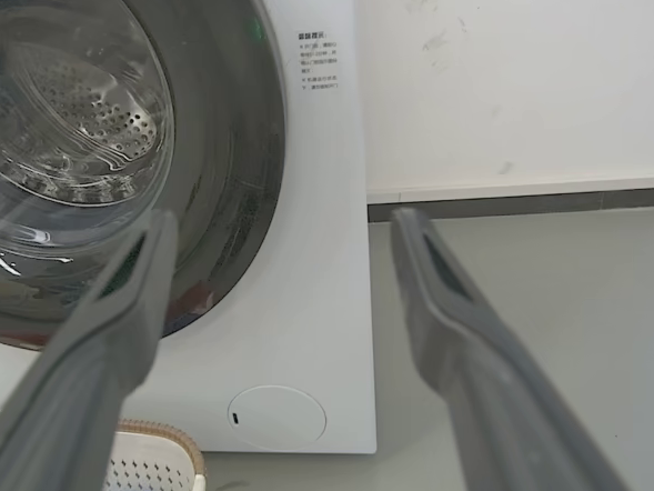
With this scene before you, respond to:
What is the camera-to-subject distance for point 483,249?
1.07 metres

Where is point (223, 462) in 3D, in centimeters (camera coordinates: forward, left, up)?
(70.7, 13.2, -27.3)

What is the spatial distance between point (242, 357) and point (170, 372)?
0.283 ft

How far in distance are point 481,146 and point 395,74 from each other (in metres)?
0.22

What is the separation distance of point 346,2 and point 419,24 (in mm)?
620

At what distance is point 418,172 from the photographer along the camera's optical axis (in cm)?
111.5

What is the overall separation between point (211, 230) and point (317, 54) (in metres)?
0.17

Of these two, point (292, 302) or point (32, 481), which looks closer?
point (32, 481)

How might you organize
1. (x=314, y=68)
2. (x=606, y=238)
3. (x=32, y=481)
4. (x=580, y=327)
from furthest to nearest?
(x=606, y=238) → (x=580, y=327) → (x=314, y=68) → (x=32, y=481)

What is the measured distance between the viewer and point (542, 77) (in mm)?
1005

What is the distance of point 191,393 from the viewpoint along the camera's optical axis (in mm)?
629

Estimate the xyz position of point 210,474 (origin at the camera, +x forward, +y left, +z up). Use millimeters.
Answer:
(695, 146, -283)

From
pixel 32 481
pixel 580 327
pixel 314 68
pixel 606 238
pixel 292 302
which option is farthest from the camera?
pixel 606 238

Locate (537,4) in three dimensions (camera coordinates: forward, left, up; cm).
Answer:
(93.9, -36.1, 41.4)

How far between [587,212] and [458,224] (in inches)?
10.09

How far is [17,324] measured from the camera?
527mm

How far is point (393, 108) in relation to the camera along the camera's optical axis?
41.15 inches

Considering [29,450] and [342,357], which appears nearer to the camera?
[29,450]

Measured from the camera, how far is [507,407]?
2.94 inches

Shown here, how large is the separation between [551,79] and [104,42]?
82.6cm

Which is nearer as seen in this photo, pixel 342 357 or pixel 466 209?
pixel 342 357

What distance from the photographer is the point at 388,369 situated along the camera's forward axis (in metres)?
0.83

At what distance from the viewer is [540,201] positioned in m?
1.14
